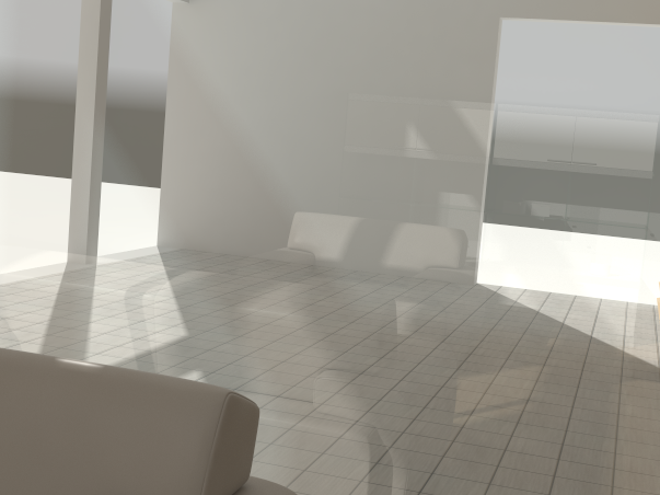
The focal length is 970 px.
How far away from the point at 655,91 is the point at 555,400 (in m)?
0.88

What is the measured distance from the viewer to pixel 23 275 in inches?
126

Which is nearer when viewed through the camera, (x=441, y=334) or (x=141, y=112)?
(x=441, y=334)

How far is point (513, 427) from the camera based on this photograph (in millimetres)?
2742

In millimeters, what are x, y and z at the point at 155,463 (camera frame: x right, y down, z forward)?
(-374, 465, 2101)

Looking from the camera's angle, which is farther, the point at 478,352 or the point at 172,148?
the point at 172,148

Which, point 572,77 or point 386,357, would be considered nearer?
point 572,77

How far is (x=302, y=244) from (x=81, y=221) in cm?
75

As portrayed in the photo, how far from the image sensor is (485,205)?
2711mm

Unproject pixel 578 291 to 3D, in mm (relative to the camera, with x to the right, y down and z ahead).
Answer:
(681, 121, 2653)

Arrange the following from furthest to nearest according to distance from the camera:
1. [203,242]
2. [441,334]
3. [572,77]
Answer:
[203,242]
[441,334]
[572,77]

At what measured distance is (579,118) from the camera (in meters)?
2.61

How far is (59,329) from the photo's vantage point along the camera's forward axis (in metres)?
3.17

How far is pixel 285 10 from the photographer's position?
9.31 feet

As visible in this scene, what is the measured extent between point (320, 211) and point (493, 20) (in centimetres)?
74

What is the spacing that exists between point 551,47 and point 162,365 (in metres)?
1.52

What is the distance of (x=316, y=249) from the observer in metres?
2.87

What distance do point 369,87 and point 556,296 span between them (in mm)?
792

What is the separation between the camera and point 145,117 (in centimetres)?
301

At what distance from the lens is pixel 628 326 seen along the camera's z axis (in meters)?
2.62

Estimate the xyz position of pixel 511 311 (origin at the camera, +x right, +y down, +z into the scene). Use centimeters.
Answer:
(51, 18, 271)

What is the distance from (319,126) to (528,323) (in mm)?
825

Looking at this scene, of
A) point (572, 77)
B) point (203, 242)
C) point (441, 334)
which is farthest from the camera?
point (203, 242)
